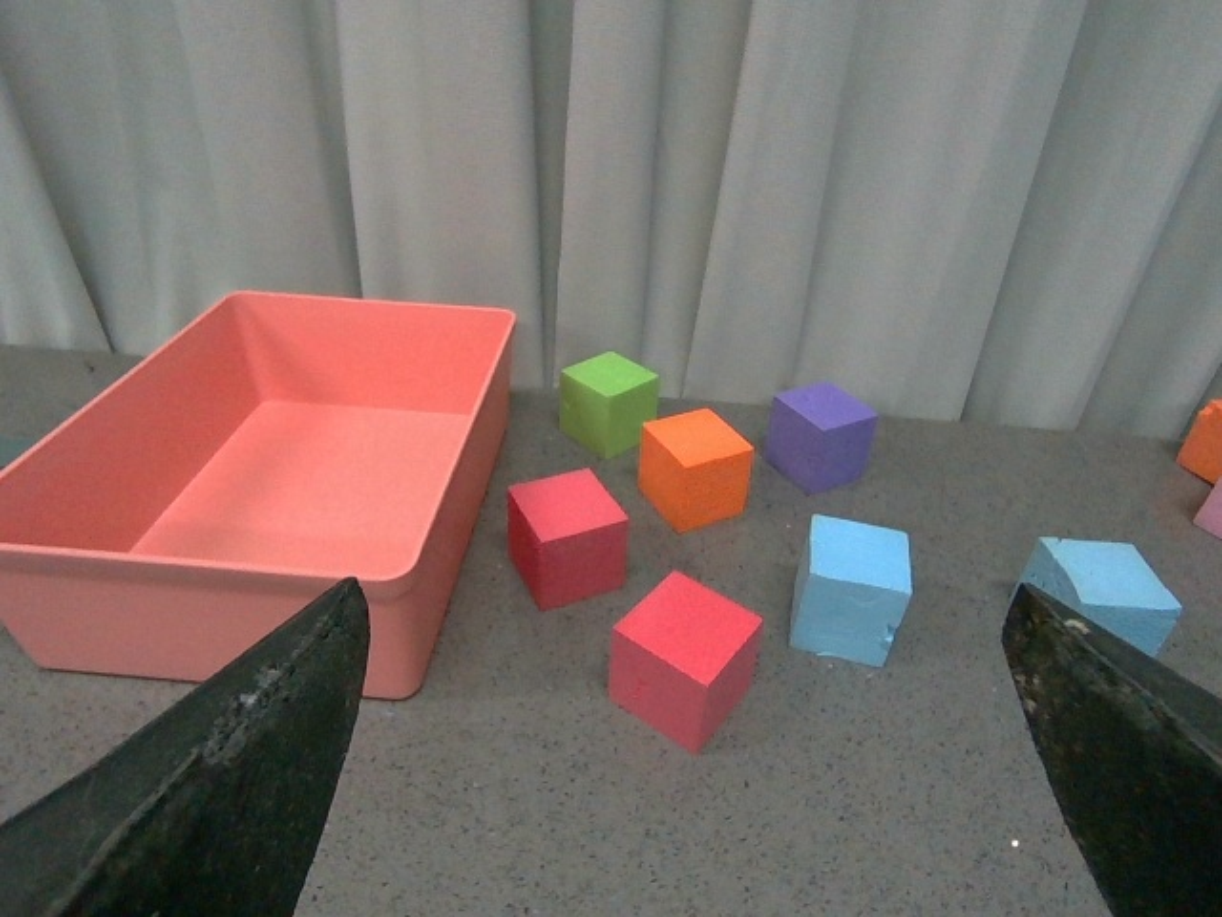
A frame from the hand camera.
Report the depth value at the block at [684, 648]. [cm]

39.3 cm

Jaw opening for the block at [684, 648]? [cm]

8.2 cm

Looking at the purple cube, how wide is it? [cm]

8.0 cm

